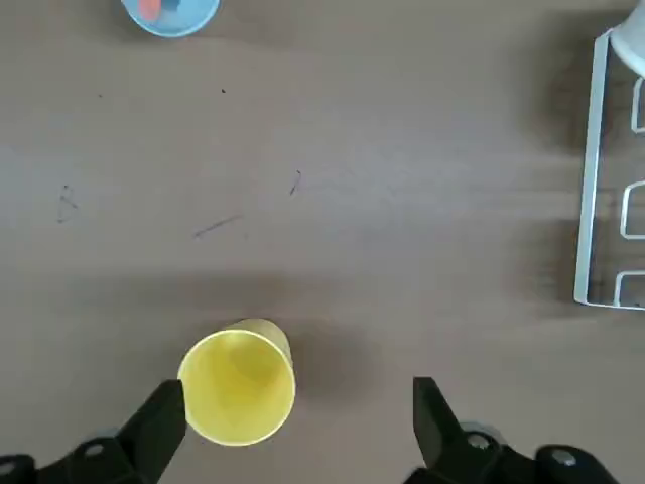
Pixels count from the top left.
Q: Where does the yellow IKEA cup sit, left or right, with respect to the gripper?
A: Left
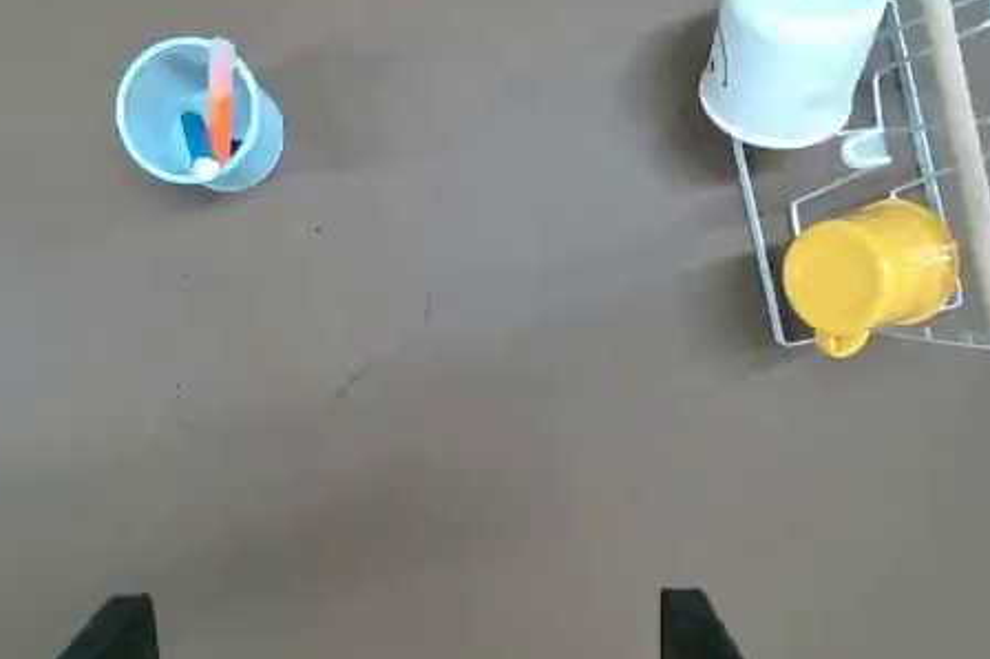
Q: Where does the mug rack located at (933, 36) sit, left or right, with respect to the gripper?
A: Right
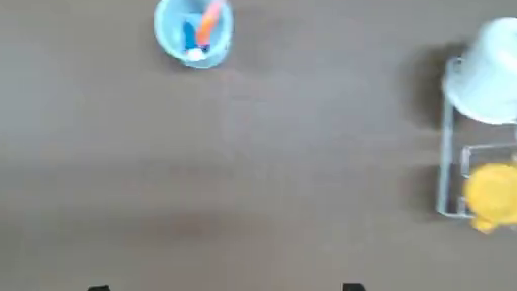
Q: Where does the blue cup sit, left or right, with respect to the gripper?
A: Left
